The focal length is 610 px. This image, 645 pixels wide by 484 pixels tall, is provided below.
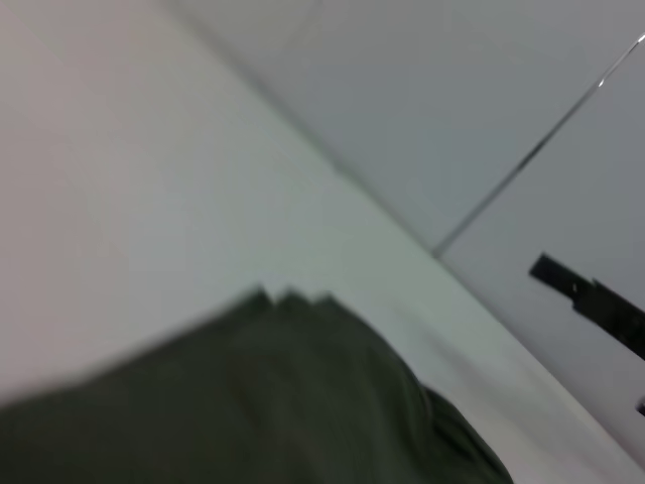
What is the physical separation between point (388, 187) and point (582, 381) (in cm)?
34.8

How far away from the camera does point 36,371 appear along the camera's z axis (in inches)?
10.47

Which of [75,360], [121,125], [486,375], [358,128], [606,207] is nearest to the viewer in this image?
[75,360]

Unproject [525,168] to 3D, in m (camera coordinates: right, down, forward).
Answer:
(0.259, -0.095, 0.762)

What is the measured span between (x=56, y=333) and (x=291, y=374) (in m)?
0.14

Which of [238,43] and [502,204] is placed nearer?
[502,204]

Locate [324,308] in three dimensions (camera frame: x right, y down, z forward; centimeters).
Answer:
(0.6, 4.7, 46.7)

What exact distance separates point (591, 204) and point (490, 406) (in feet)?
1.01

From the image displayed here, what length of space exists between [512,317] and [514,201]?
5.85 inches

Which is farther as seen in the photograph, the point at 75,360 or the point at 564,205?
the point at 564,205

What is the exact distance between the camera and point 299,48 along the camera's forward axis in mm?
890

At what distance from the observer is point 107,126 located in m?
0.49

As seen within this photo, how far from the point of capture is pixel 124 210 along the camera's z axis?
411 millimetres

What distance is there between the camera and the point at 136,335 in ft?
1.06

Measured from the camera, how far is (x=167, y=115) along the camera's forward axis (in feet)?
1.97

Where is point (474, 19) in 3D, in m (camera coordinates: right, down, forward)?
(0.199, -0.284, 0.775)

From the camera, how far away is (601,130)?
0.72 metres

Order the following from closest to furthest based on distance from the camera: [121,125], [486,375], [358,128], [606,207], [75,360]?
1. [75,360]
2. [121,125]
3. [486,375]
4. [606,207]
5. [358,128]

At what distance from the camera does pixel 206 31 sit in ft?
3.15

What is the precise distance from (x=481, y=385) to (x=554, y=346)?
0.771 ft

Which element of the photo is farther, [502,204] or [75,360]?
[502,204]

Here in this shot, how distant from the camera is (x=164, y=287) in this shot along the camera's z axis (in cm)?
37.2

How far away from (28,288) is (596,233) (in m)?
0.64
